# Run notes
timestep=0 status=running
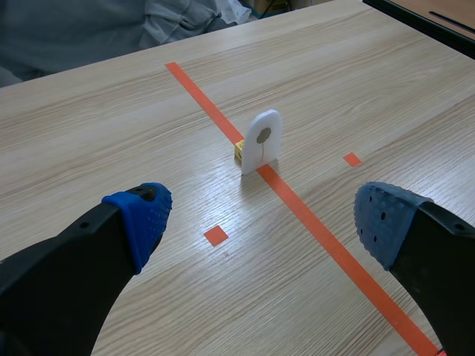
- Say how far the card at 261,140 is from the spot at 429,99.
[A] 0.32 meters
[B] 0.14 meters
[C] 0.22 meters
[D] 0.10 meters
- A
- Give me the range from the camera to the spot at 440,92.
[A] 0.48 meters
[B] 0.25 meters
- A
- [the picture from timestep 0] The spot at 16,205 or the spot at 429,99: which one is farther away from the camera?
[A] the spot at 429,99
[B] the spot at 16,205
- A
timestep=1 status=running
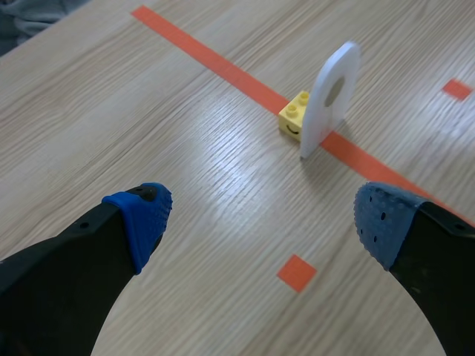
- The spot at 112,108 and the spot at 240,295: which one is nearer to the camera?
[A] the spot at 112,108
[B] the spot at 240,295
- B
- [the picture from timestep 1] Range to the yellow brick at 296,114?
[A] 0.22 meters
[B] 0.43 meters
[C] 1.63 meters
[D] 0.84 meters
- A
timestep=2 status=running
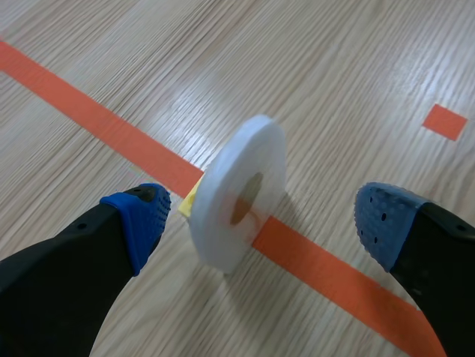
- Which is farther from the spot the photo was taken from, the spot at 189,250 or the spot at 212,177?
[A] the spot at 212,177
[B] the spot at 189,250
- B
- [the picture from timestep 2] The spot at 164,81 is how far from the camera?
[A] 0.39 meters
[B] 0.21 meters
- B
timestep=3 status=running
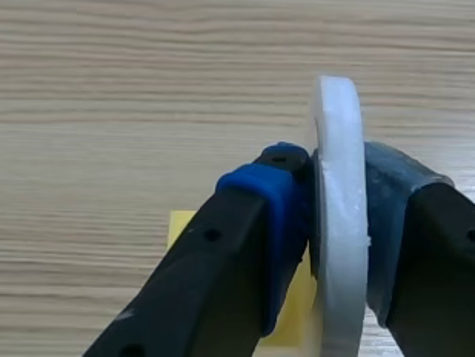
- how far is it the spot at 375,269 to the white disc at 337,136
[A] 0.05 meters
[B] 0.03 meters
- B
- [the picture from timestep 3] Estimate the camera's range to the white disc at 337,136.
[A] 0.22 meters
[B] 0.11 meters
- B
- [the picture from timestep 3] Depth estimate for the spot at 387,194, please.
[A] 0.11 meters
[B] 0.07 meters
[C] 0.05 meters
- A
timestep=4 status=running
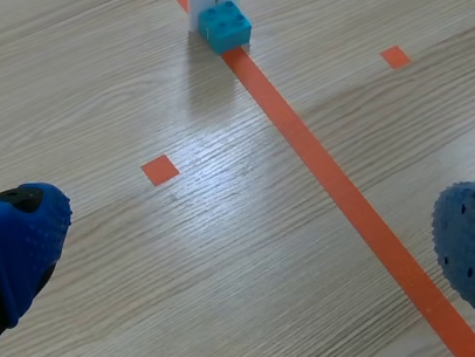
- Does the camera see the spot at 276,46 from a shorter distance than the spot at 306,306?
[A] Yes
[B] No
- B
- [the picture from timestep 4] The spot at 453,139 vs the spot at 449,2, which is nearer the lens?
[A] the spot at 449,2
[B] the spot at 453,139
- B
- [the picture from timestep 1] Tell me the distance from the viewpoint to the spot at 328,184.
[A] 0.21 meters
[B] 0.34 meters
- A
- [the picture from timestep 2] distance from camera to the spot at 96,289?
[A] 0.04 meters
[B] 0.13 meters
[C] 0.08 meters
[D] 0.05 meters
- C
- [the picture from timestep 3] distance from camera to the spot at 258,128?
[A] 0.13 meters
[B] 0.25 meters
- B
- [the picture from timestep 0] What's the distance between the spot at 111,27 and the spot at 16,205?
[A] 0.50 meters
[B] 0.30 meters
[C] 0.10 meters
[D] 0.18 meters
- A
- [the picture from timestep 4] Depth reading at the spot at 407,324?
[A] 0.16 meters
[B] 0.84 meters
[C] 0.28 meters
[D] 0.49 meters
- C
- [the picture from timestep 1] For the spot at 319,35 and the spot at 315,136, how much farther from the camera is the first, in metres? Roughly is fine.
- 0.05 meters
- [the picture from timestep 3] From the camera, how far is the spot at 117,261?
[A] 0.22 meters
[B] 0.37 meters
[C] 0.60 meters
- A
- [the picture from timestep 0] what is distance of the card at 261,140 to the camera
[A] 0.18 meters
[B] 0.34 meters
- B
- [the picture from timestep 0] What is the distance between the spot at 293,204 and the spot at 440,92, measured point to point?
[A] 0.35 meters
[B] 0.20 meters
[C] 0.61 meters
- A
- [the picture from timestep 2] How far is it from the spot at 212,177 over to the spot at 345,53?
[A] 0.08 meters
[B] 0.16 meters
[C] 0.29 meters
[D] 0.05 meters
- B
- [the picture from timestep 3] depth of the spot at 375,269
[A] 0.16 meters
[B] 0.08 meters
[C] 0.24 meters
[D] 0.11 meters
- D
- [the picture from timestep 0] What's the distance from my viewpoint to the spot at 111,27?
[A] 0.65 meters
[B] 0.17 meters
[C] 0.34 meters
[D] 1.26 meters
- A
